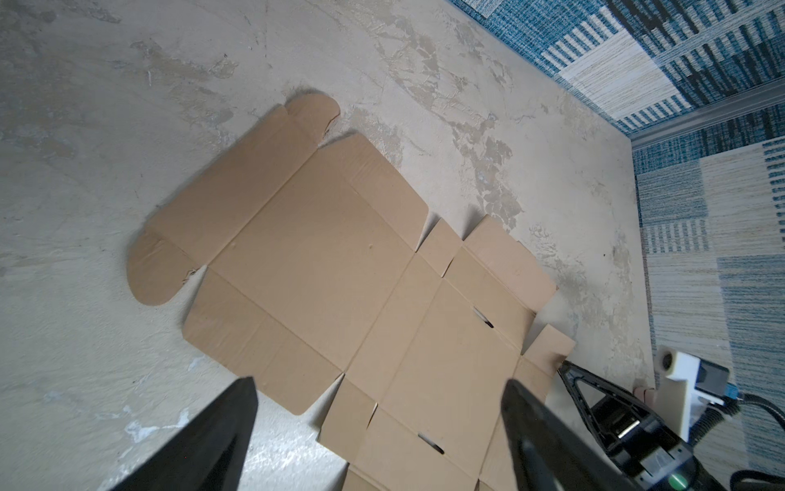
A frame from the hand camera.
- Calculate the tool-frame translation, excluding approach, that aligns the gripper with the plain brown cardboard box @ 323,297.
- Move 2.1 inches to the left and 2.9 inches down.
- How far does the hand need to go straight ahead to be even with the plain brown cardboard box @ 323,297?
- Close to 5.7 inches.
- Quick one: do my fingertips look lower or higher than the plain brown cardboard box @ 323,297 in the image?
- The fingertips are lower in the image.
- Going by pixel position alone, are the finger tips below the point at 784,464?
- No.
